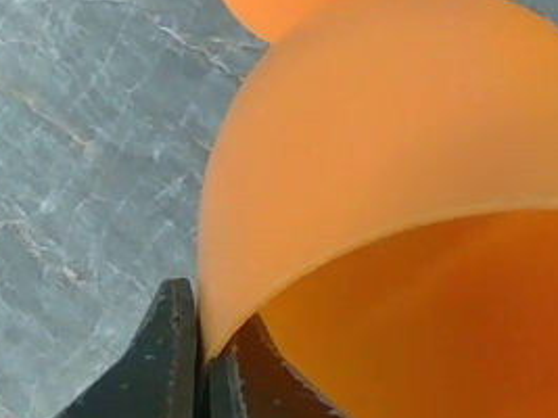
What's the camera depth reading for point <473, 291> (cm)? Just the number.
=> 17.2
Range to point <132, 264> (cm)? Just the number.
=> 30.8
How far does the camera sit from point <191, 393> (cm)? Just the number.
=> 9.7
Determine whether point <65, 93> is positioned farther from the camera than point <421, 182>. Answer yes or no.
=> yes
